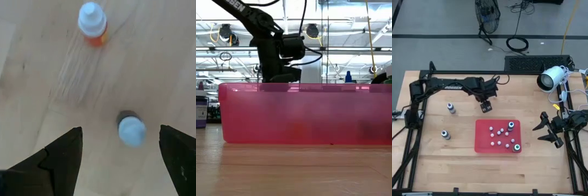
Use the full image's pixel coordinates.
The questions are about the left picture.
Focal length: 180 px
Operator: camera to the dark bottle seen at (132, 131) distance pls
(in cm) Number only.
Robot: 10.9
